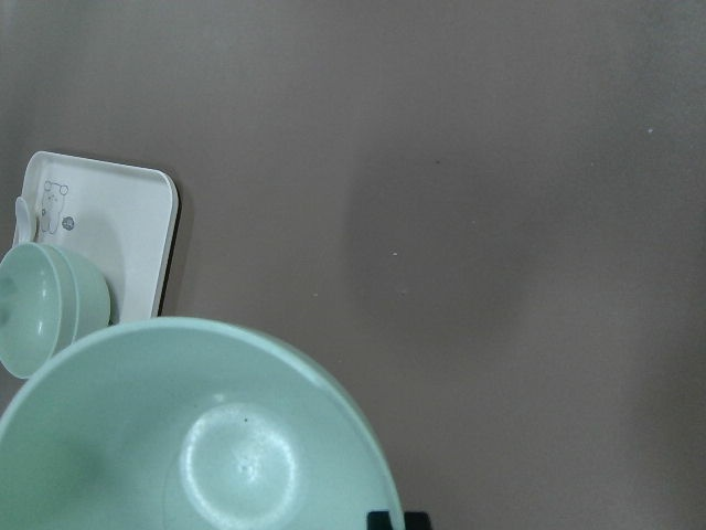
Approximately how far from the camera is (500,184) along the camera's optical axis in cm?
33.0

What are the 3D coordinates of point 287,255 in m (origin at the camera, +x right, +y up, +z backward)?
(-0.056, 0.006, -0.423)

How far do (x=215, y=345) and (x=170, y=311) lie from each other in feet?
1.152

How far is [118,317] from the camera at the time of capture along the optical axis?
1.777 ft

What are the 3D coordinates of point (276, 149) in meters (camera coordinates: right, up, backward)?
(-0.067, 0.098, -0.439)

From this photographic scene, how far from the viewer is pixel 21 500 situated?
175 millimetres

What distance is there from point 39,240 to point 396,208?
51.3 centimetres

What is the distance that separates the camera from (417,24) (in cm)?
37.3

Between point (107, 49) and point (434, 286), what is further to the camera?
point (107, 49)

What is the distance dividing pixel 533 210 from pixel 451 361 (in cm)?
11.1

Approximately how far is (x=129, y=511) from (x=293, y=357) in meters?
0.101

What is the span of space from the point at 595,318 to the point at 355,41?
270 mm

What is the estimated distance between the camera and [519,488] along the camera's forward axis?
311 millimetres

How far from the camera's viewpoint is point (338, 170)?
401 mm

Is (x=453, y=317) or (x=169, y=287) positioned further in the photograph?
(x=169, y=287)

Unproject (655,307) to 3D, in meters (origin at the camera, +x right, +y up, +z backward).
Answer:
(0.164, -0.024, -0.278)

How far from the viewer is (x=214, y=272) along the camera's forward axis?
46.9 centimetres

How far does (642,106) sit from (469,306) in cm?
15.4

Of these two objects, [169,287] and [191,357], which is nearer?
[191,357]

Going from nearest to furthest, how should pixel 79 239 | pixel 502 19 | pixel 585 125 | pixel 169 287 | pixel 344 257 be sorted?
1. pixel 585 125
2. pixel 502 19
3. pixel 344 257
4. pixel 169 287
5. pixel 79 239

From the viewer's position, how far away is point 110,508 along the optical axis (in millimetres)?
196

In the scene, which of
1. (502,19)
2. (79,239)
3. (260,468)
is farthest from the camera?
(79,239)

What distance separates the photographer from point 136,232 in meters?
0.535
